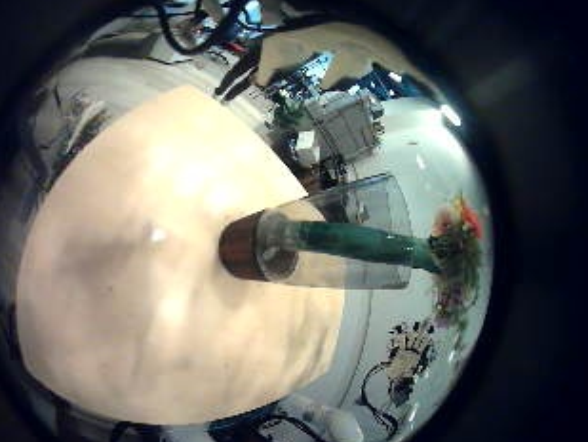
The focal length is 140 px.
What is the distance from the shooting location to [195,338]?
0.131 m

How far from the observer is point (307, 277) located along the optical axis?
0.505ft

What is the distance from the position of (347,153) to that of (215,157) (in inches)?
93.36

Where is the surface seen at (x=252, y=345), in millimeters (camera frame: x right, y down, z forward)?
(-66, 259, 219)

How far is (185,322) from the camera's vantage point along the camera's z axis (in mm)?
128

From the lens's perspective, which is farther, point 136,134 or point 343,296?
point 343,296

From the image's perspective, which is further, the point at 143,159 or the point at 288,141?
the point at 288,141

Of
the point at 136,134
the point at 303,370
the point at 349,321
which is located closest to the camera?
the point at 136,134

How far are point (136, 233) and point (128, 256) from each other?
33 mm

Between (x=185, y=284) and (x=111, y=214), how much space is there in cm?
14.8

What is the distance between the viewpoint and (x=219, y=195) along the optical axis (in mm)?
244

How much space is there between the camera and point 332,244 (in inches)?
5.13

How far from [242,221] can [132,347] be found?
0.251 metres

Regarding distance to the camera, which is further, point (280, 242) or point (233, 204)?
point (233, 204)

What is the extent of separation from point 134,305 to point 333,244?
0.242 meters

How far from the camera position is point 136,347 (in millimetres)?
53

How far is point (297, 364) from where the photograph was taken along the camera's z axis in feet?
1.138

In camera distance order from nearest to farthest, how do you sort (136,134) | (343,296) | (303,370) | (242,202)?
(136,134) < (242,202) < (303,370) < (343,296)

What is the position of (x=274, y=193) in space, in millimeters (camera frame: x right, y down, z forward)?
(-50, -78, 405)

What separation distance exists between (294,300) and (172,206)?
38.1 centimetres

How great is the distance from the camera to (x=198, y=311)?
0.152 metres

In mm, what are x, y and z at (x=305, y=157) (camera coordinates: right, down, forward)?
(178, -794, 1815)

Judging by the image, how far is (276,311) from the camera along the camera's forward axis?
0.306m
